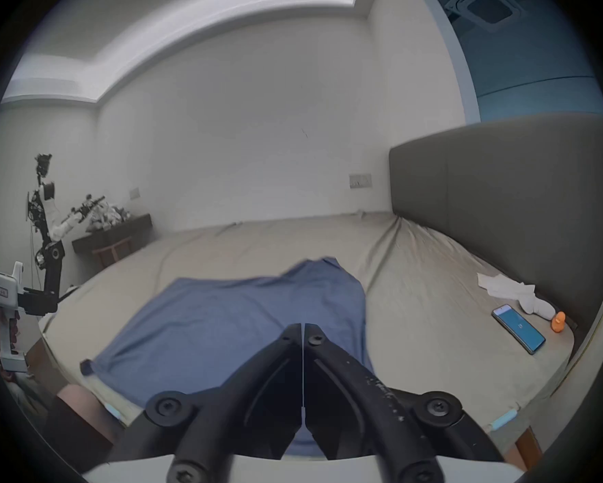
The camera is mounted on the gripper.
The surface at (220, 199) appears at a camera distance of 1.50 metres.
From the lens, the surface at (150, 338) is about 0.36 metres away.
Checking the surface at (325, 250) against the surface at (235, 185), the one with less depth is the surface at (325, 250).
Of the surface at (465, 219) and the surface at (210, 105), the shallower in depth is the surface at (465, 219).
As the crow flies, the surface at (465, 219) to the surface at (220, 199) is 1.64 metres.
